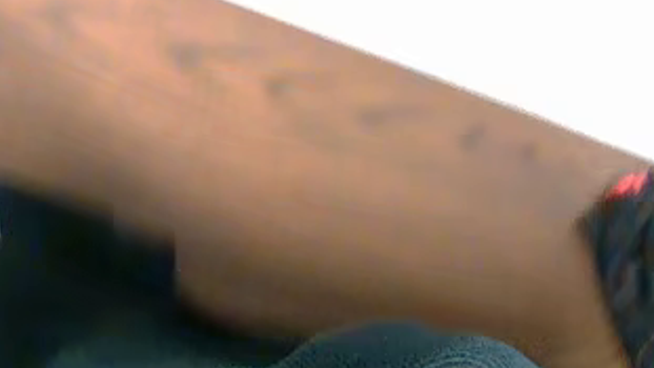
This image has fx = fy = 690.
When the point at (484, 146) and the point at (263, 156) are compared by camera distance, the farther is the point at (484, 146).
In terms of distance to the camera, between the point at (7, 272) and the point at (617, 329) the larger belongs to the point at (617, 329).
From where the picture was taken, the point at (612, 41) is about seven hundred seventy-one millimetres away.
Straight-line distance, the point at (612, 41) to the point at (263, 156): four hundred thirty-six millimetres.
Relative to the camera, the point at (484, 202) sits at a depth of seven hundred twenty-seven millimetres.
